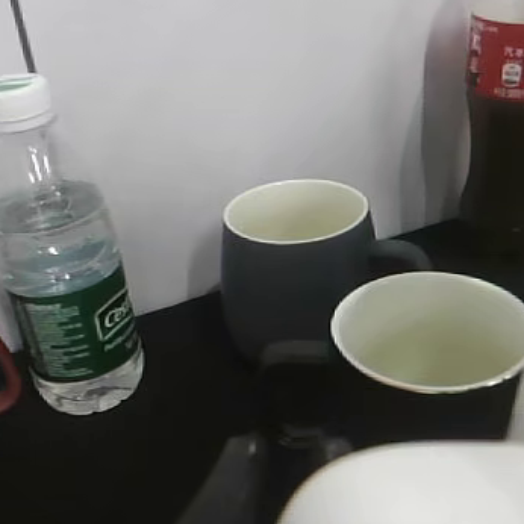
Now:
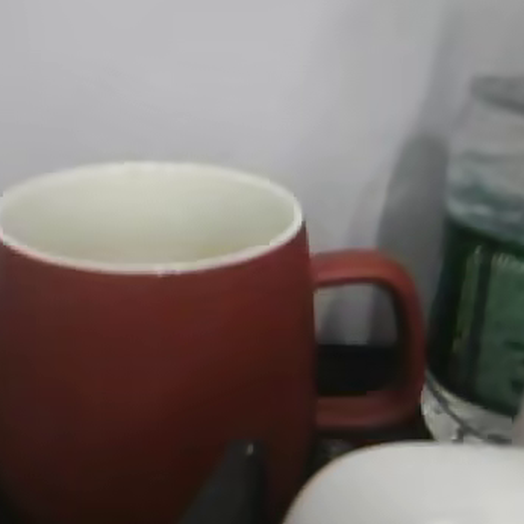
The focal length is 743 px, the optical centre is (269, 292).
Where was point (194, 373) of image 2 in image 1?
out of view
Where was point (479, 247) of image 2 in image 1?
[18, 303]
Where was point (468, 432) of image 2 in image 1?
[53, 391]
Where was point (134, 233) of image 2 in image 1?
out of view
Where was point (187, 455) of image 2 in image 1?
out of view
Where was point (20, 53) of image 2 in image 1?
out of view
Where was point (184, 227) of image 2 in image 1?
out of view
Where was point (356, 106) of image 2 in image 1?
out of view
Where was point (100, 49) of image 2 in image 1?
out of view
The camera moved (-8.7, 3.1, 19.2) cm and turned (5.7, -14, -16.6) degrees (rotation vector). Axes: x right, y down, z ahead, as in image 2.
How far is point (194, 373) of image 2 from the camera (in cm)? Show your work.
Same point in image 1: out of view, so can't triangulate
Depth ≈ 15.0 cm
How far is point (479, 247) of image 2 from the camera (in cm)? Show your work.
Same point in image 1: (18, 303)
Lens distortion: small
Corrected for the turn = (18, 303) rotated by (-5.7, 14, 16.6) degrees = (202, 331)
Parallax in x = 202 - 479 = -277 px
Pixels from centre = 202 - 269 = -67 px
Depth = (focal length * move right - pixels from centre * move ahead) / parallax = (743 * (-8.7) - (-67) * 19.2) / (-277) = (-6464.1 - (-1286.4)) / (-277) = -5177.7 / (-277) = 18.7 cm
